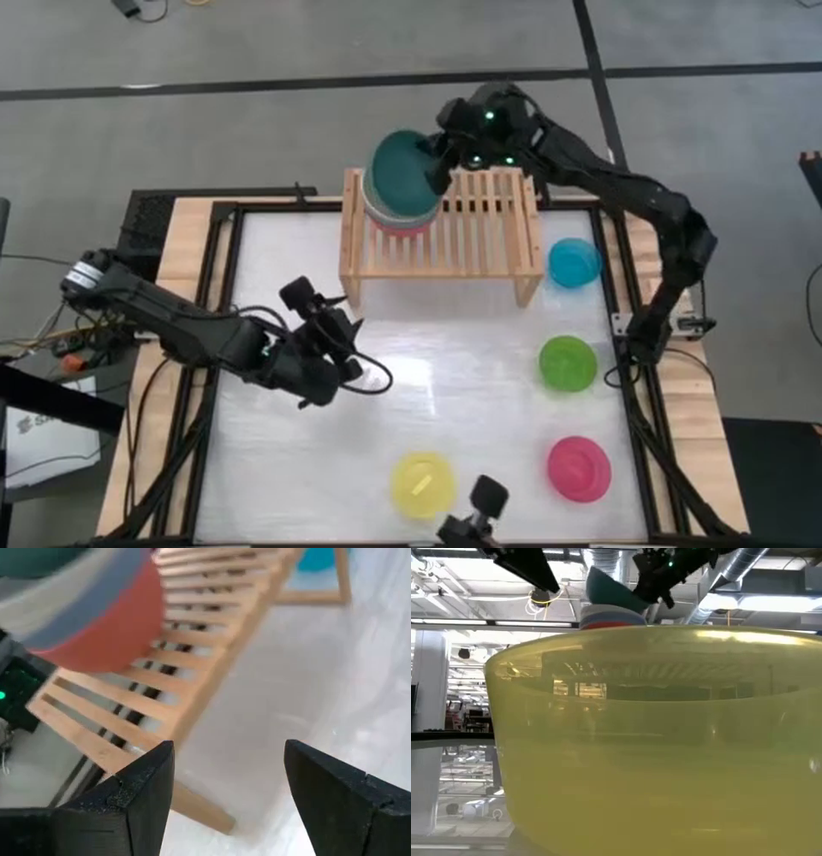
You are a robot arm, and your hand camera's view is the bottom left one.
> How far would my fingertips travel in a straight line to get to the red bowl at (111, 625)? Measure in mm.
around 169 millimeters
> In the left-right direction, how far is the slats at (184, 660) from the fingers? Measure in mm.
29 millimeters to the left
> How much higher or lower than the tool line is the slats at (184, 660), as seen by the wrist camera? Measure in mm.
6 millimeters up
